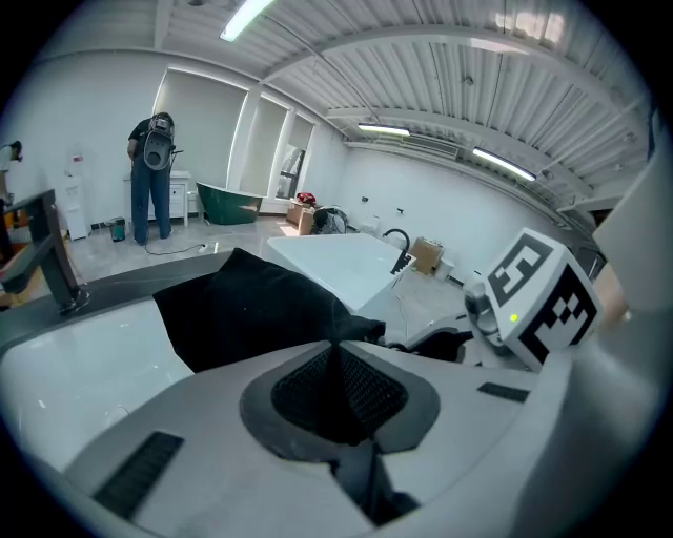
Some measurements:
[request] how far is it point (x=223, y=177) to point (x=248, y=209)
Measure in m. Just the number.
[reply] 0.933
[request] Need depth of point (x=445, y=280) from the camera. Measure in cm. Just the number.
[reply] 352.3
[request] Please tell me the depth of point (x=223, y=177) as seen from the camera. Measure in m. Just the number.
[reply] 2.563
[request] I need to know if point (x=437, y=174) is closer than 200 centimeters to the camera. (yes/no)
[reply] no
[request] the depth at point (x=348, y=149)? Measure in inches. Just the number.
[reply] 175.2
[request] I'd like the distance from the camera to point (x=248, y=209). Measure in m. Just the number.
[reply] 2.758
